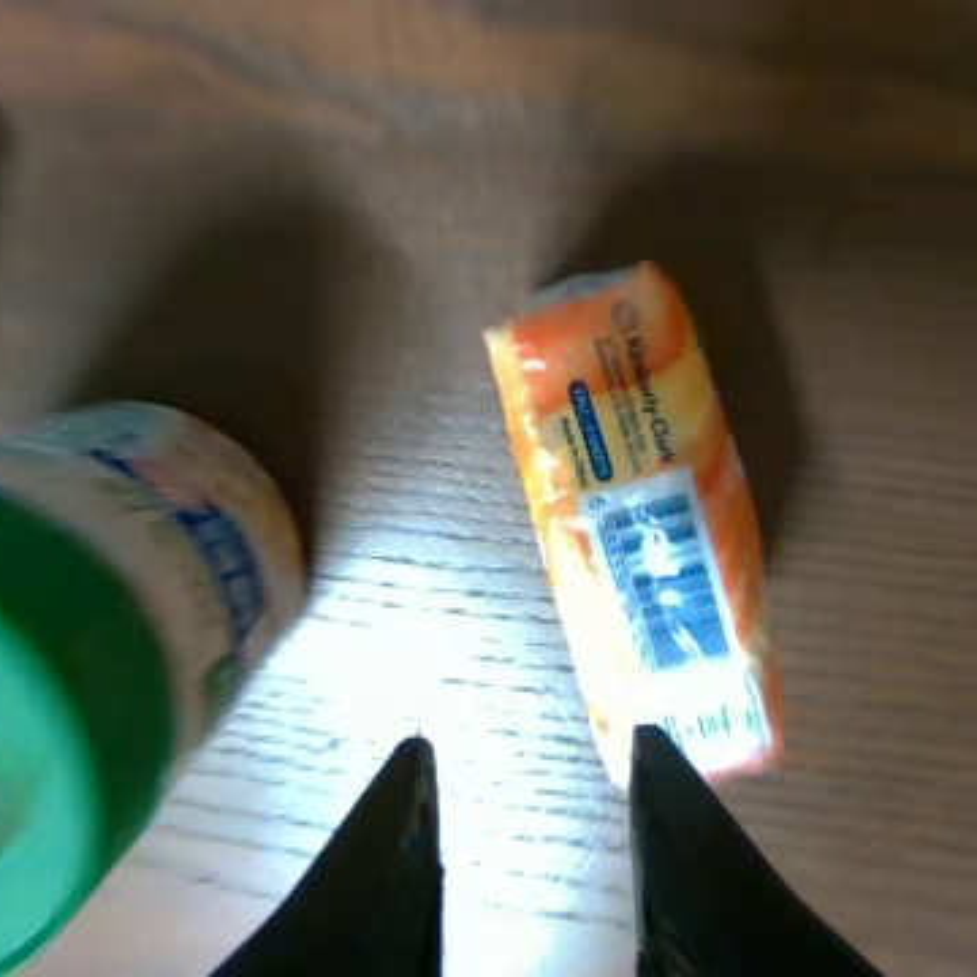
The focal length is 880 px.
To center the packet at (617,430) on the gripper's axis, what sideways and vertical motion is required in millimetres? Answer in JSON. Use signs: + is right and up. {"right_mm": 14, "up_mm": 28}
Forward gap along the approach axis between gripper tips and the packet at (617,430) in millimetres? Answer in JSON. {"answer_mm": 40}
